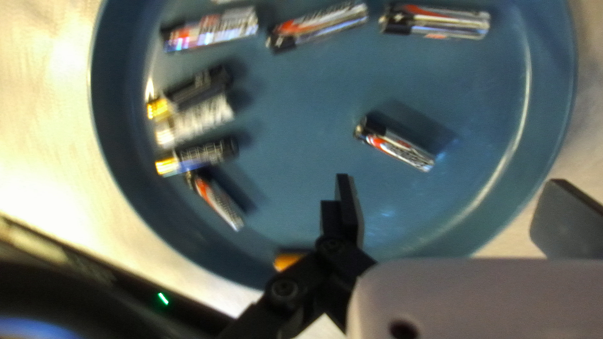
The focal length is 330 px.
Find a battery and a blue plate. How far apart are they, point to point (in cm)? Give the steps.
Battery: pixel (434, 23), depth: about 15.9 cm
Blue plate: pixel (474, 95), depth: about 18.7 cm
Offset across the image: about 4.5 cm
Depth offset = 18.7 - 15.9 = 2.8 cm
Distance = sqrt(offset across the image^2 + depth offset^2) = sqrt(4.5^2 + 2.8^2) = 5.3 cm
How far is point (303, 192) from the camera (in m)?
0.223
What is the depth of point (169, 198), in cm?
22.2
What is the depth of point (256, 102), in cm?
19.3
